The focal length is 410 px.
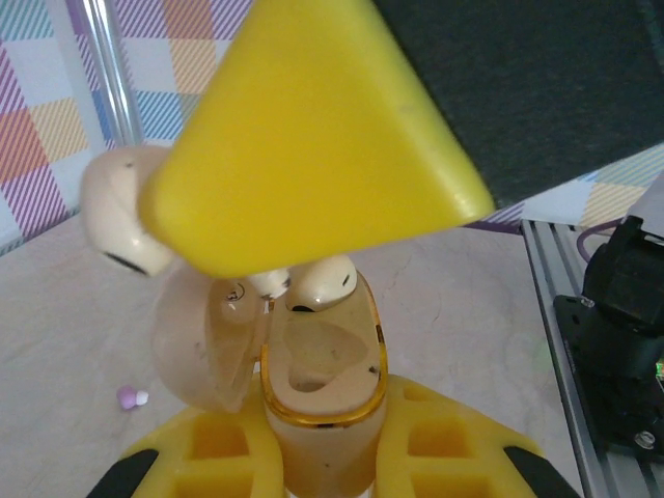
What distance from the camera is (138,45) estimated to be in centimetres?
70.6

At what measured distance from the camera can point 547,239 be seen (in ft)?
2.021

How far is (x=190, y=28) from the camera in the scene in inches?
26.40

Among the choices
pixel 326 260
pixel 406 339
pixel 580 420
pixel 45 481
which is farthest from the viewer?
pixel 406 339

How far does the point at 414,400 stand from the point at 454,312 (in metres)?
0.416

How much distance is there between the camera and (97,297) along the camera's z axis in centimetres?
48.6

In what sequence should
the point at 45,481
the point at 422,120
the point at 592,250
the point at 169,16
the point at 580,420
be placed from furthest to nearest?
1. the point at 169,16
2. the point at 592,250
3. the point at 580,420
4. the point at 45,481
5. the point at 422,120

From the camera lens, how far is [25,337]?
427 mm

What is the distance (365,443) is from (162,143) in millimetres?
833

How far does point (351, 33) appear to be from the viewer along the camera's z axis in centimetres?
3.7

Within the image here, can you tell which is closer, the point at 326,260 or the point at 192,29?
the point at 326,260

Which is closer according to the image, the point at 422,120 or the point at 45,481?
the point at 422,120

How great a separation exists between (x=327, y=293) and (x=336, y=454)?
31 millimetres

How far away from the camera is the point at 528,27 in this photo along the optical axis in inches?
1.60

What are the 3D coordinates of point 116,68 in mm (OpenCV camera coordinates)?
(-371, -322, 716)

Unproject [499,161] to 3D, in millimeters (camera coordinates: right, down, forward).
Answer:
(19, -10, 43)

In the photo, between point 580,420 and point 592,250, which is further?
point 592,250

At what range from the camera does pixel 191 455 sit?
0.205ft

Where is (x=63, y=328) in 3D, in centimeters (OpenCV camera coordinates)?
(-28.6, 8.5, 44.0)

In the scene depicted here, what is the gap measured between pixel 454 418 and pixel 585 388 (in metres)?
0.380

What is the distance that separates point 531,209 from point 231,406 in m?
0.695

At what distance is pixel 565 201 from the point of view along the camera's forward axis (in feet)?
2.095

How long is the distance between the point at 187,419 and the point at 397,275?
477mm
